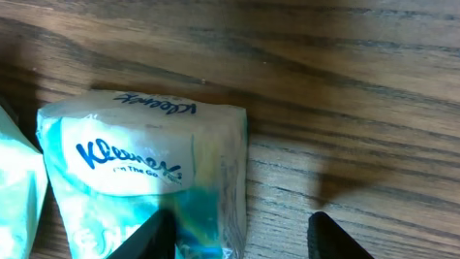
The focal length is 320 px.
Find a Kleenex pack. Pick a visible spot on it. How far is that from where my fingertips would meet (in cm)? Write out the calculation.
Where the fingertips would meet: at (248, 226), depth ≈ 9.5 cm
Kleenex pack: at (145, 151), depth ≈ 7.8 cm
Forward = object depth − fingertip depth = 7.8 − 9.5 = -1.7 cm
Right of the fingertips ≈ -2.5 cm
Down from the fingertips ≈ -2.5 cm
Distance = √(forward² + right² + down²) = √((-1.7)² + (-2.5)² + (-2.5)²) = 3.9 cm
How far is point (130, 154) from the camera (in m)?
0.08
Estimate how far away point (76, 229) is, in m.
0.09
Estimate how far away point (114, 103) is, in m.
0.09
